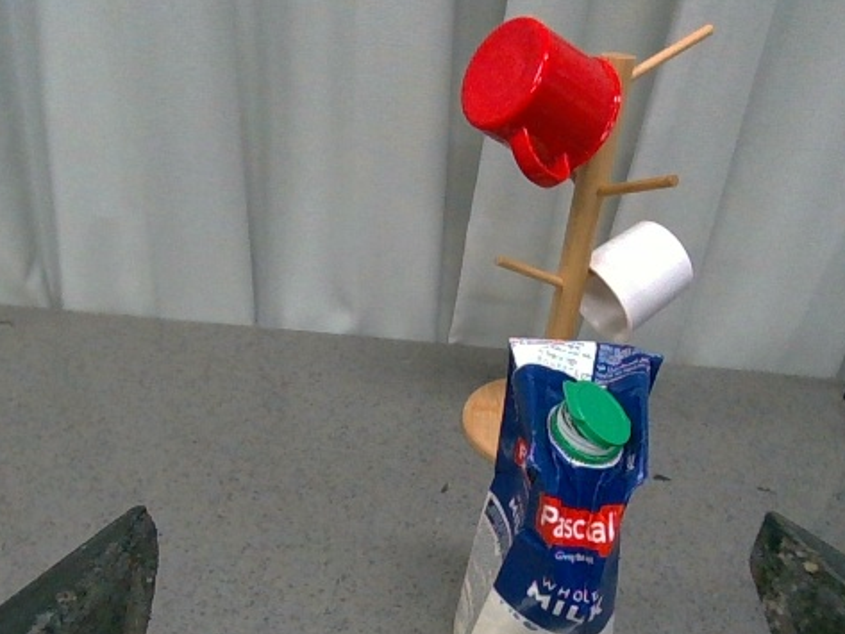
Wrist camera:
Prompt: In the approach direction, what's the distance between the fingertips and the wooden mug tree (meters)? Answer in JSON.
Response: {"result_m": 0.400}

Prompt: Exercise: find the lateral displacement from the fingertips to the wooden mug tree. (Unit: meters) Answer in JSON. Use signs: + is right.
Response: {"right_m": 0.129}

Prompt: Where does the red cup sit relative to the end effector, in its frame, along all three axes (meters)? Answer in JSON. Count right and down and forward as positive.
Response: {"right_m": 0.079, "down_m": -0.020, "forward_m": 0.350}

